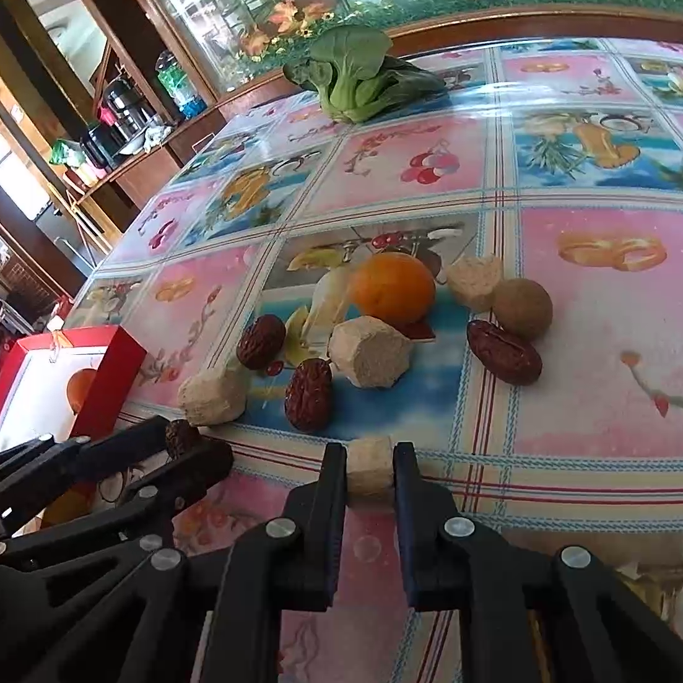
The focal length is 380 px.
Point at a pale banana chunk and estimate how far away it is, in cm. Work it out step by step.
Position in the image: (369, 467)
Edges: (370, 436), (370, 500)
Size in the image = 500 - 436 = 64 px
True size: about 2.0 cm
Depth = focal length * true size / size in the image = 380 * 2.0 / 64 = 11.9 cm
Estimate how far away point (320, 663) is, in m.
0.096
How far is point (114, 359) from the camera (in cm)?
21.1
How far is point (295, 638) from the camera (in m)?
0.104
